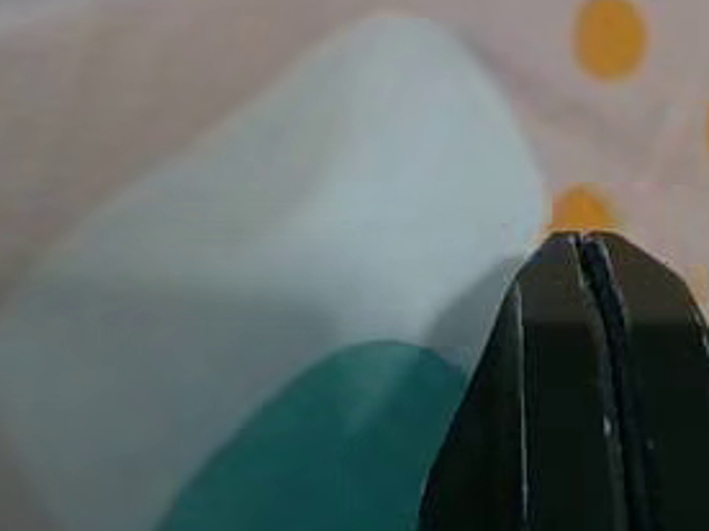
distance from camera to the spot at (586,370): 8.0 centimeters
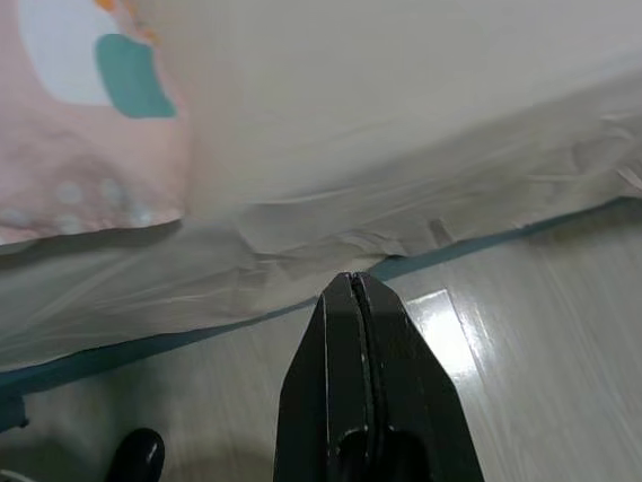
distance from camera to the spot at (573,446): 67.7 centimeters
